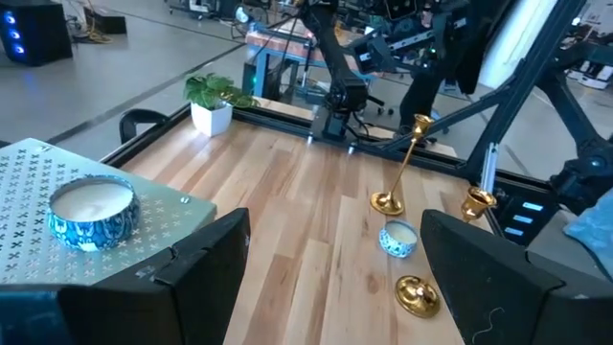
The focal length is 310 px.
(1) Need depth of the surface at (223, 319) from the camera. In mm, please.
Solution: 84 mm.
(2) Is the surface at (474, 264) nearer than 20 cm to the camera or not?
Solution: Yes.
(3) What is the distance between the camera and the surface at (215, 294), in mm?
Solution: 78 mm.
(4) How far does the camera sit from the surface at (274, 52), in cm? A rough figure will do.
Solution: 178 cm.
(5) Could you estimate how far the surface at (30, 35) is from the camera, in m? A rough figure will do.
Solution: 2.70 m.
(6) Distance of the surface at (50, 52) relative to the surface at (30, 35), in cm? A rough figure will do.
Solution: 21 cm.
